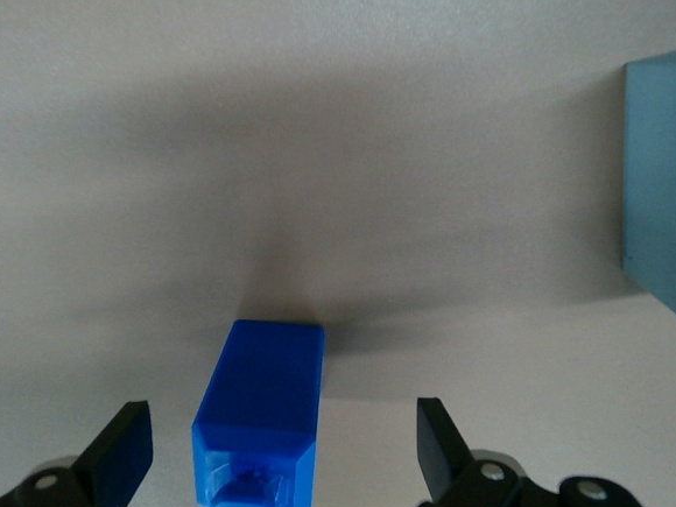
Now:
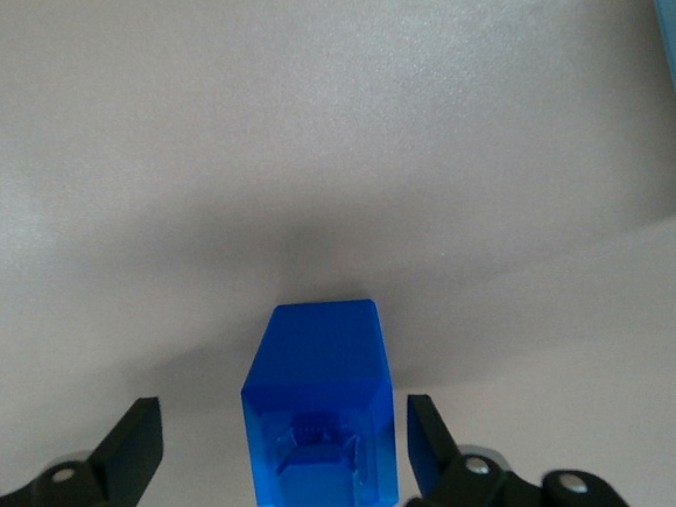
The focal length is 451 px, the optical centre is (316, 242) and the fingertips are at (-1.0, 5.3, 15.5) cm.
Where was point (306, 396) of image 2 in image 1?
[246, 440]
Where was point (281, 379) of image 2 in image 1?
[228, 419]
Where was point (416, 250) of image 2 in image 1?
[367, 290]
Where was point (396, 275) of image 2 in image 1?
[347, 312]
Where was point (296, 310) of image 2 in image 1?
[254, 328]
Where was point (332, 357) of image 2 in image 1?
[274, 399]
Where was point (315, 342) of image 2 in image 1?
[263, 376]
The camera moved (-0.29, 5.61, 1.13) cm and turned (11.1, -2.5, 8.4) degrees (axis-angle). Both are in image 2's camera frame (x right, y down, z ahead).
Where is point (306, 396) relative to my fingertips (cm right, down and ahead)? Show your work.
In image 1: (246, 440)
Lens distortion: small
With the camera's turn undone = (246, 440) rotated by (-11.1, 2.5, -8.4) degrees = (299, 562)
Disparity in y = 562 - 396 = 166 px
Pixels from centre = 562 - 242 = 320 px
Depth = (focal length × move down - pixels from centre × move ahead) / disparity = (451 × 5.61 - 320 × 1.13) / 166 = (2530.11 - 361.6) / 166 = 2168.51 / 166 = 13.1 cm
Right of the camera = (x - centre x) × depth / focal length = (306 - 316) × 13.1 / 451 = -0.3 cm
Down from the camera = (y - centre y) × depth / focal length = (396 - 242) × 13.1 / 451 = 4.5 cm
Offset = (right, down, depth) - fingertips = (-0.3, 4.5, 13.1) - (-1.0, 5.3, 15.5) = (0.7, -0.8, -2.4) cm
Between the fingers? maybe
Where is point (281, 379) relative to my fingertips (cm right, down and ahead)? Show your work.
In image 1: (228, 419)
Lens distortion: small
With the camera's turn undone = (228, 419) rotated by (-11.1, 2.5, -8.4) degrees = (276, 539)
Disparity in y = 539 - 379 = 160 px
Pixels from centre = 539 - 242 = 297 px
Depth = (focal length × move down - pixels from centre × move ahead) / disparity = (451 × 5.61 - 297 × 1.13) / 160 = (2530.11 - 335.61) / 160 = 2194.5 / 160 = 13.7 cm
Right of the camera = (x - centre x) × depth / focal length = (281 - 316) × 13.7 / 451 = -1.1 cm
Down from the camera = (y - centre y) × depth / focal length = (379 - 242) × 13.7 / 451 = 4.2 cm
Offset = (right, down, depth) - fingertips = (-1.1, 4.2, 13.7) - (-1.0, 5.3, 15.5) = (-0.1, -1.1, -1.8) cm
Between the fingers? maybe
